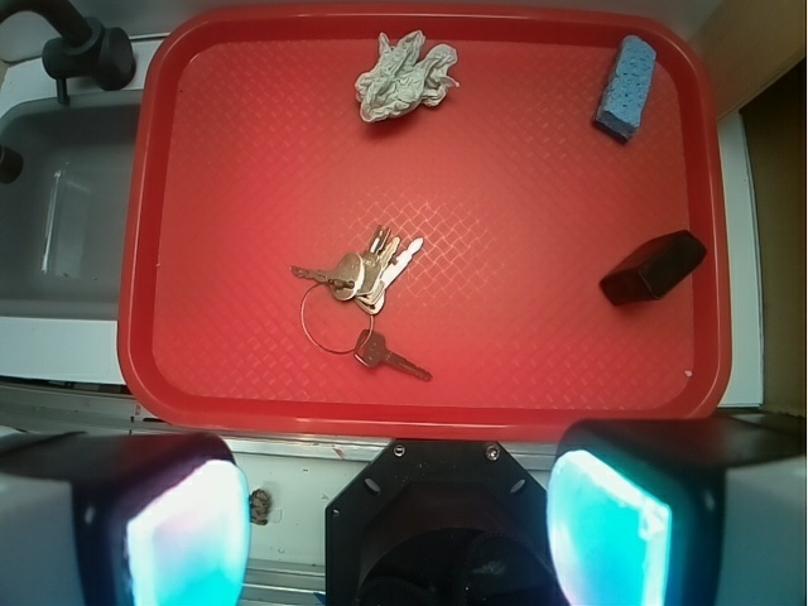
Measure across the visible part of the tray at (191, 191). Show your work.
Actual span: about 42.1 cm
Edge pixels: (129, 214), (724, 229)
Apparent span = sqrt((724 - 129)^2 + (229 - 214)^2) = 595 px
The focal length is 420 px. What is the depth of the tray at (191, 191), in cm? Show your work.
Distance from the camera = focal length * actual span / apparent span = 420 * 42.1 / 595 = 29.7 cm
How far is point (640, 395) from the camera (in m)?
0.280
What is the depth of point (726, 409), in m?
0.289
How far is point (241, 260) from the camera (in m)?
0.293
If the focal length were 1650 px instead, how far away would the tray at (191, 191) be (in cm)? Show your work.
Distance from the camera = focal length * actual span / apparent span = 1650 * 42.1 / 595 = 116.7 cm
